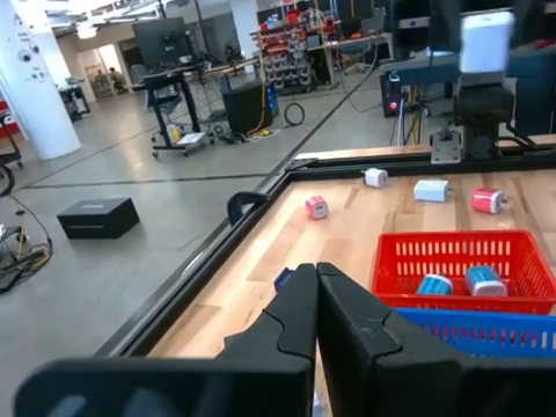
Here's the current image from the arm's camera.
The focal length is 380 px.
the surface at (282, 85) depth estimate: 5.193 m
dist the surface at (87, 278) to the surface at (317, 145): 2.293 m
farther from camera (the surface at (492, 216) vs the surface at (317, 145)): the surface at (317, 145)
